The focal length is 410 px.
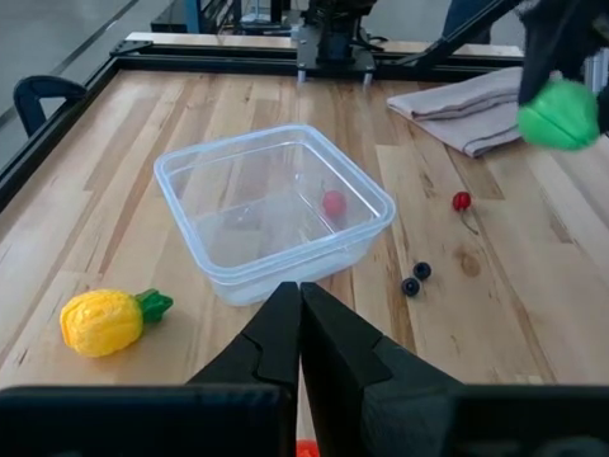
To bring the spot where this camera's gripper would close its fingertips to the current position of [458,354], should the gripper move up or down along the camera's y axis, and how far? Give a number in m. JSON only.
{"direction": "down", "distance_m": 0.076}

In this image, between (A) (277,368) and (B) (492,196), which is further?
(B) (492,196)

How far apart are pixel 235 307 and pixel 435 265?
0.187m

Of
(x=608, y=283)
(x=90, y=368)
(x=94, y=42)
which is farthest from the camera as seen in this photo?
(x=94, y=42)

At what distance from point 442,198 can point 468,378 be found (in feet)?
0.700

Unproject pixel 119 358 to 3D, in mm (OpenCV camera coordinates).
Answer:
(-139, 98, 295)

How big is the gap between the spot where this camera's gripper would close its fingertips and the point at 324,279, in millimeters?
260

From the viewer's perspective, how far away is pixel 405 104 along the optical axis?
1.944 feet

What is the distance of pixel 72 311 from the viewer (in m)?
0.275

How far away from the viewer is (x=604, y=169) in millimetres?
525

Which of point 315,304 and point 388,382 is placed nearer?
point 388,382

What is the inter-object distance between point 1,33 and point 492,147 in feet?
14.501

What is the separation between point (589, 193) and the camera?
1.594ft

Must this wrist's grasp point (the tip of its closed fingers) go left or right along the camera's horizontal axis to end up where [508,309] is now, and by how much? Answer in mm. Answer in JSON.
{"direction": "right", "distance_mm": 169}

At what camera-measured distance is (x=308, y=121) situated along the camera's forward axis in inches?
22.72

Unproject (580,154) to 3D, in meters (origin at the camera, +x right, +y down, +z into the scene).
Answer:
(0.346, -0.093, 0.547)

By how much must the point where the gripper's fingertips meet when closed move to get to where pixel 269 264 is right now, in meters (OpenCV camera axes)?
(-0.026, 0.006, 0.189)

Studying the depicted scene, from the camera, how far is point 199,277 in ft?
1.175

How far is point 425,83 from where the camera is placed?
0.683 m

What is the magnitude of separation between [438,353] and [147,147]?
40.4cm

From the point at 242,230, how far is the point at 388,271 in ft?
0.474

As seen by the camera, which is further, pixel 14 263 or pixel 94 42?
pixel 94 42

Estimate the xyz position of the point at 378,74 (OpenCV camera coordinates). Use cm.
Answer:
(11.9, -25.1, 68.4)

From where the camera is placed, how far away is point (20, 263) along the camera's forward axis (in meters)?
0.353

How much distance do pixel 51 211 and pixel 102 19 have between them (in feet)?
13.910

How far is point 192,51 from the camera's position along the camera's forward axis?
28.41 inches

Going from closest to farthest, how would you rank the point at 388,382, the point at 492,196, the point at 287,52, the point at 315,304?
the point at 388,382
the point at 315,304
the point at 492,196
the point at 287,52
